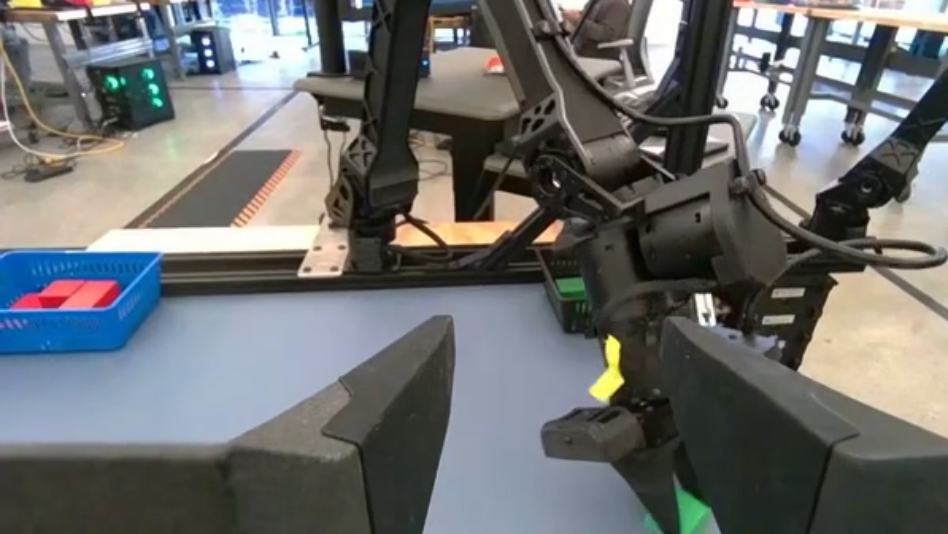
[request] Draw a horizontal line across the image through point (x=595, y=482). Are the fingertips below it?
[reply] No.
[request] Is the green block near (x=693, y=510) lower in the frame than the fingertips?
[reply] Yes.
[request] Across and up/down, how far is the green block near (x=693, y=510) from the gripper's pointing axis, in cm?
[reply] Right 11.0 centimeters; down 22.0 centimeters.
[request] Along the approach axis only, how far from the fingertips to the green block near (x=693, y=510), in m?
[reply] 0.166 meters.
